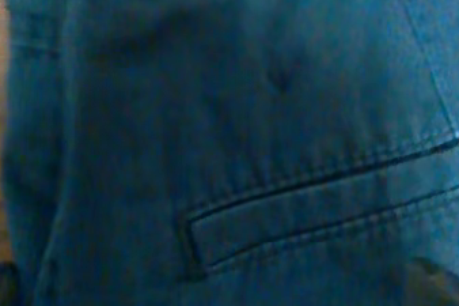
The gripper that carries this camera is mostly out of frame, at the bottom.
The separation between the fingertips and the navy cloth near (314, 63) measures 3 in.
